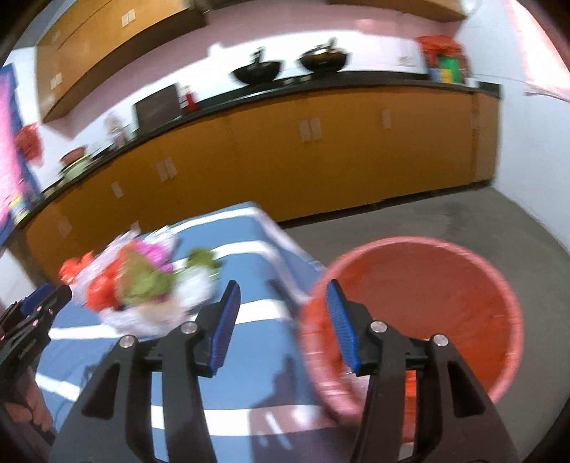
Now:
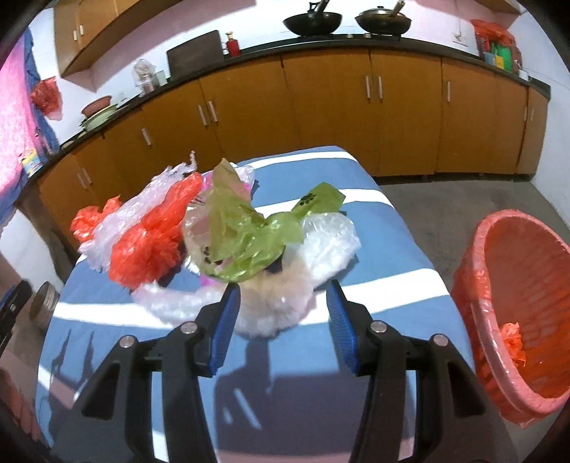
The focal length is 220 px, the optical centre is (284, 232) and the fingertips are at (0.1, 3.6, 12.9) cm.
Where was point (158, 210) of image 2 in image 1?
[113, 265]
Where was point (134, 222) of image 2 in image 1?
[99, 273]
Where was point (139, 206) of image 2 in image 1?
[101, 263]
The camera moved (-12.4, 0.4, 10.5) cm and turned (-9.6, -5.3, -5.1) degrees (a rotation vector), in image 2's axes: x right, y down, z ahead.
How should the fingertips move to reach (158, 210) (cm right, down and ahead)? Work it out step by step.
Match in image 1: (113, 265)
Lens distortion: too large to triangulate
Estimated depth ≈ 19.6 cm
Right of the camera ≈ -12.7 cm
Down from the camera ≈ -2.2 cm
From the fingertips = (right, down, depth) - fingertips = (-12.7, -2.2, 19.6) - (0.1, 3.6, 12.9) = (-12.8, -5.8, 6.7) cm
Between the fingers? no
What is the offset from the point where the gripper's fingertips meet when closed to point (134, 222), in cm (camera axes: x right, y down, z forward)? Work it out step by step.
Match in image 1: (99, 273)
Lens distortion: too large to triangulate
Estimated depth ≈ 18.2 cm
Right of the camera ≈ -14.9 cm
Down from the camera ≈ -1.0 cm
From the fingertips = (right, down, depth) - fingertips = (-14.9, -1.0, 18.2) - (0.1, 3.6, 12.9) = (-15.0, -4.6, 5.3) cm
Between the fingers? no
